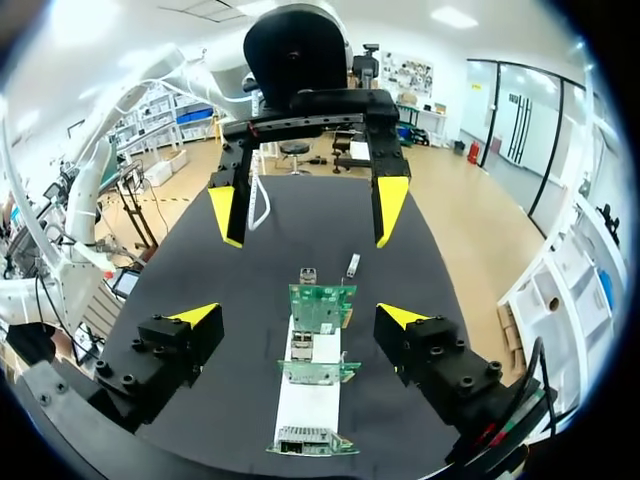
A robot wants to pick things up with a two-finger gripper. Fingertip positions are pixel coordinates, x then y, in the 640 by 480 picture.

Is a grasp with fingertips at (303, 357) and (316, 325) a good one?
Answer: No

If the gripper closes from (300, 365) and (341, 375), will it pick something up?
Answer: No

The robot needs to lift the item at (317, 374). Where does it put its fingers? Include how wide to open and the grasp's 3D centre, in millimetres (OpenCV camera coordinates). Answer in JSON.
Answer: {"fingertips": [[296, 389], [340, 352]], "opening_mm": 55, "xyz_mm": [12, 127, 165]}

